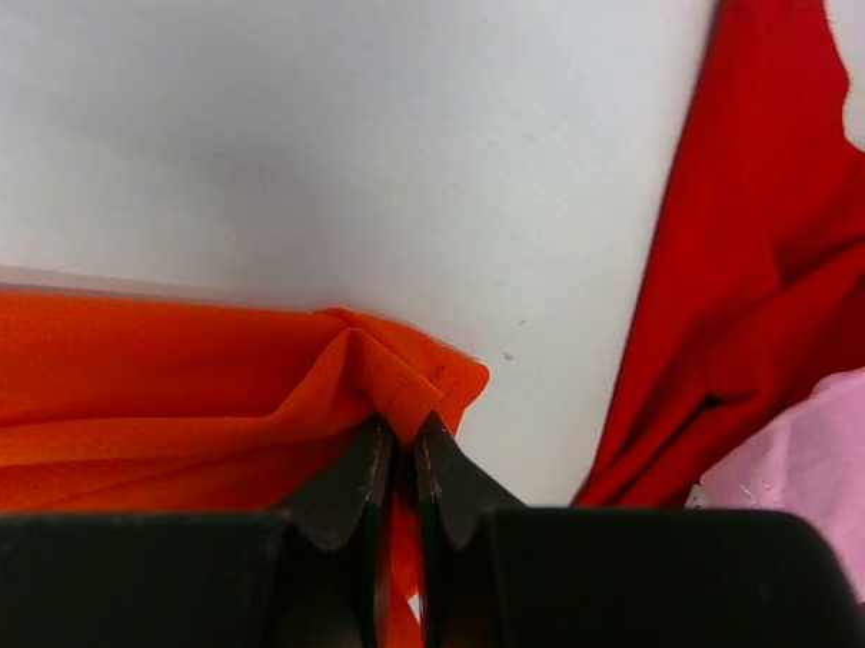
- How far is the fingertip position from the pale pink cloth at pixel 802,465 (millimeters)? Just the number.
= 124
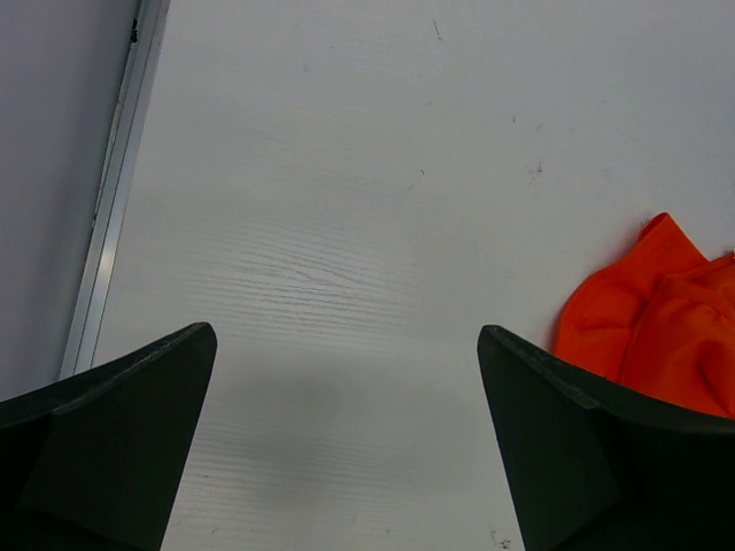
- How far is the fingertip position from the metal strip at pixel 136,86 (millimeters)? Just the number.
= 260
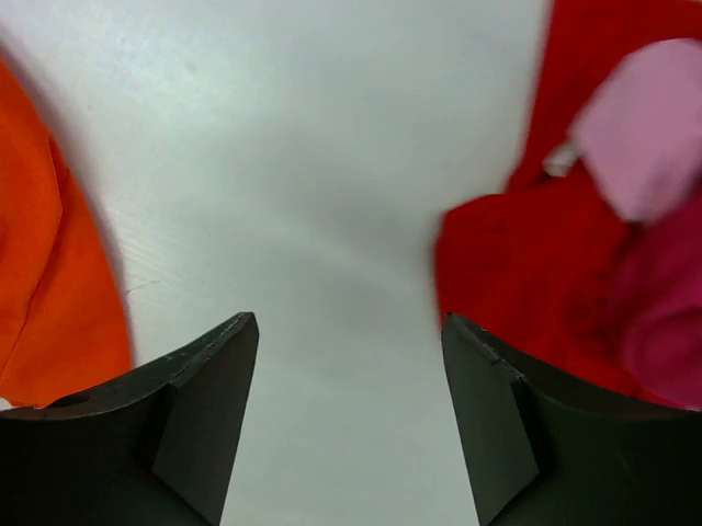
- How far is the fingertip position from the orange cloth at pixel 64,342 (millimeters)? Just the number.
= 214
